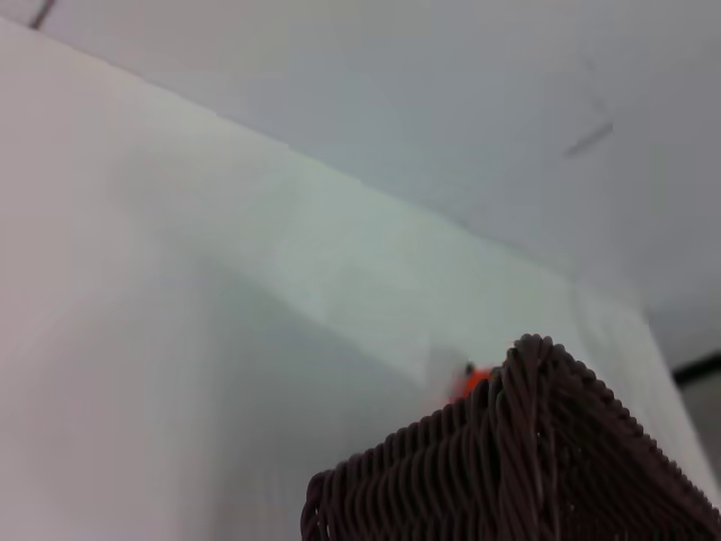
Prompt: Relative to the spot at pixel (95, 349), how far back does the spot at pixel (372, 134) sit in centimetres? Round it.
Response: About 18 cm.

Prompt: When you look at this photo, can you tell me which of the two, the spot at pixel (237, 510) or the spot at pixel (347, 351), is positioned farther away from the camera that took it?
Response: The spot at pixel (347, 351).

Prompt: Is the spot at pixel (417, 23) more remote from the camera than the spot at pixel (104, 260)?
Response: Yes.

Prompt: What's the camera's distance to the spot at pixel (630, 228) in centimetres? Round it.
Response: About 66 cm.

